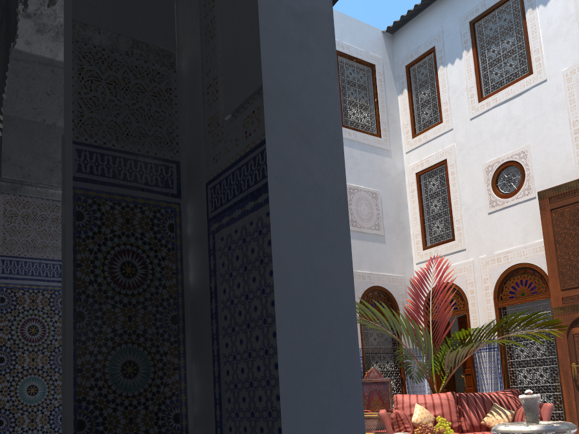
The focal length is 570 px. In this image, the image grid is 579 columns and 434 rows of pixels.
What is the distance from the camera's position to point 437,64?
7142mm

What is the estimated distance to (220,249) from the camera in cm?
123

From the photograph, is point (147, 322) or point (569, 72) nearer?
point (147, 322)

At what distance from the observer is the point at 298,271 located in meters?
0.81

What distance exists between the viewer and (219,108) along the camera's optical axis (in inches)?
51.7

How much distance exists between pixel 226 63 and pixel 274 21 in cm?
39

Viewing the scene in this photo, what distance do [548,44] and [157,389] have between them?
19.3 feet

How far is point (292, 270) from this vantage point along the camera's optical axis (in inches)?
31.7

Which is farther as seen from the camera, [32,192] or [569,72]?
[569,72]

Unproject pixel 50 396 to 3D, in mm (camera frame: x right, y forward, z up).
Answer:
(-922, 2080, -682)

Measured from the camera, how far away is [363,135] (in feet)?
23.1

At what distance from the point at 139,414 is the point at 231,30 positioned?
2.82 ft

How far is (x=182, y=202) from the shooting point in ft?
4.70

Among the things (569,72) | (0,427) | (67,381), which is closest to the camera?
(67,381)

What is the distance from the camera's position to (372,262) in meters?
6.55

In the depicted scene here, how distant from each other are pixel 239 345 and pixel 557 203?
5.09m

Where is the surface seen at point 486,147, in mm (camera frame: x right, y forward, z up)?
(2113, 6365, 728)

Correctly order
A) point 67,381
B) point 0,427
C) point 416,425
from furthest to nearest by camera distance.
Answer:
point 416,425 → point 0,427 → point 67,381

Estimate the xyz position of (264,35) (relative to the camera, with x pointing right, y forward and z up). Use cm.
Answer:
(-4, 90, 27)

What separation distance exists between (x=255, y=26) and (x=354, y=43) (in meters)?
6.48

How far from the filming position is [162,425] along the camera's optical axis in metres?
1.22

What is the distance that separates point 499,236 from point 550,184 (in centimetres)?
70

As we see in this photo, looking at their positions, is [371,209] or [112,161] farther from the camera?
[371,209]
